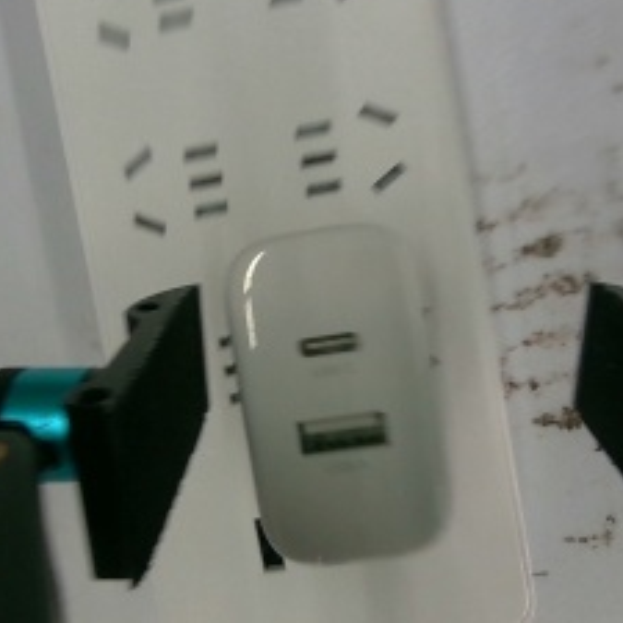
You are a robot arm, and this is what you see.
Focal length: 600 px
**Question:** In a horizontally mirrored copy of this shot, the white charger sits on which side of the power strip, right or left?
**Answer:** Left

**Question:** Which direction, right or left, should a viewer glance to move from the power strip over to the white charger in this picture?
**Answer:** Right

